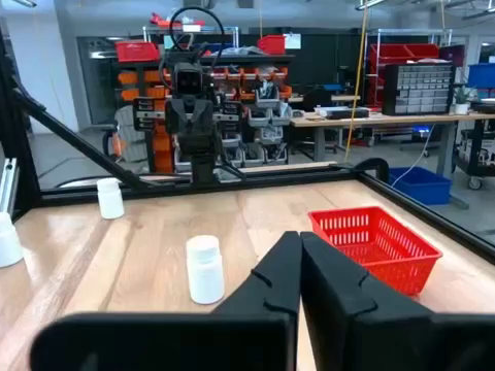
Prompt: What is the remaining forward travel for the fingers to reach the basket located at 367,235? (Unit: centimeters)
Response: I'd say 34.3 cm.

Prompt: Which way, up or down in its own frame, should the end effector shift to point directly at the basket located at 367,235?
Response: Move down.

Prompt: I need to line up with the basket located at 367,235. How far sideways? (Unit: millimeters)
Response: Estimate: 143 mm to the right.

